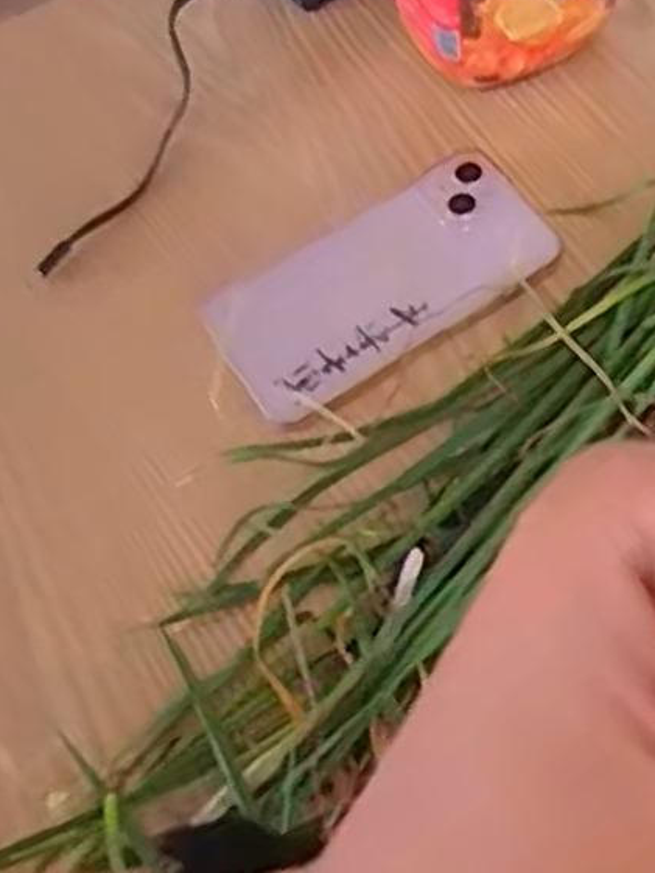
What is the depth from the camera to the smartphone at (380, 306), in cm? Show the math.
Opposite edges: (231, 372), (521, 194)
Physical span across the line of sight ≈ 14.6 cm
Apparent span = √((521 − 231)² + (372 − 194)²) = 340 px
Focal length ≈ 1060 px
Distance = focal length × physical span / apparent span = 1060 × 14.6 / 340 = 45.5 cm
